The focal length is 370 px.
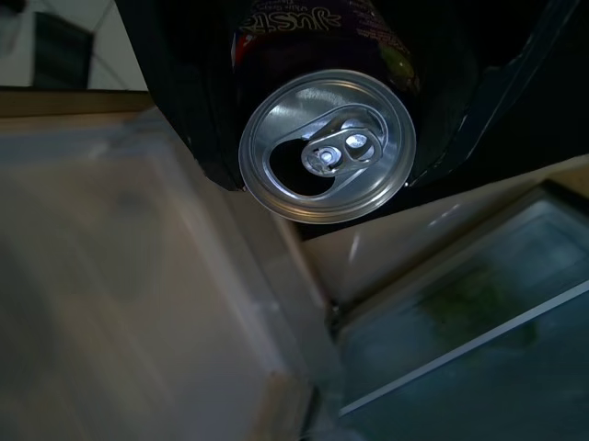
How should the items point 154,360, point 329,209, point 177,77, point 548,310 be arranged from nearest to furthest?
point 177,77 < point 329,209 < point 154,360 < point 548,310

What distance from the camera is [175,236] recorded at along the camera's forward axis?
0.428 meters

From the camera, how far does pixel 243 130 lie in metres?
0.078

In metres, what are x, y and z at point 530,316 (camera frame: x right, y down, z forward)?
(0.351, 0.136, 0.538)

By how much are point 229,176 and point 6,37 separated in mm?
1096

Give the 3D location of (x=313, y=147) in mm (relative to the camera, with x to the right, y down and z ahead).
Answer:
(4, -17, 78)

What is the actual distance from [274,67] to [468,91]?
3.7cm

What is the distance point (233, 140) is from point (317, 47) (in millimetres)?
26

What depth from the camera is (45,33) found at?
82.9 centimetres

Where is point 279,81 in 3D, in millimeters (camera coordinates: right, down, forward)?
(-3, -29, 71)

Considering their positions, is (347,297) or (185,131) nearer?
(185,131)

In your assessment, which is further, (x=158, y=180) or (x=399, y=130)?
(x=158, y=180)

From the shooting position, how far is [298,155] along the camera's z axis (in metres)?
0.083

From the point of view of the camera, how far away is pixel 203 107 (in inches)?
2.60

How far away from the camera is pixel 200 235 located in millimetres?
457

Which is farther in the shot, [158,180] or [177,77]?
[158,180]

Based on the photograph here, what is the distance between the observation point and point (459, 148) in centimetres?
7.5

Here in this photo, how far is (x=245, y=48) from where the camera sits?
0.078 metres

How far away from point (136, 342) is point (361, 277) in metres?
0.610

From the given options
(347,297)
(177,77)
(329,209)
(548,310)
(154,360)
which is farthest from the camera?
(347,297)

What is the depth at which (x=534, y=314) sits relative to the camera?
21.06 inches

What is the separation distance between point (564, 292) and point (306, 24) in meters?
0.609
